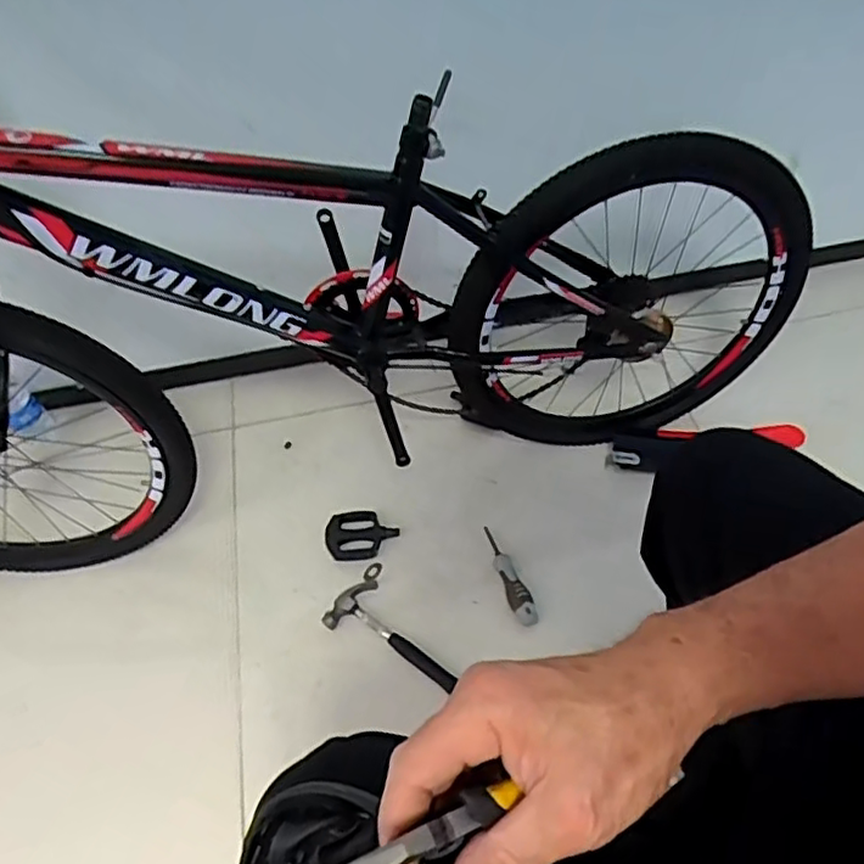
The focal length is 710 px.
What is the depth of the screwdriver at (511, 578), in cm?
105.7
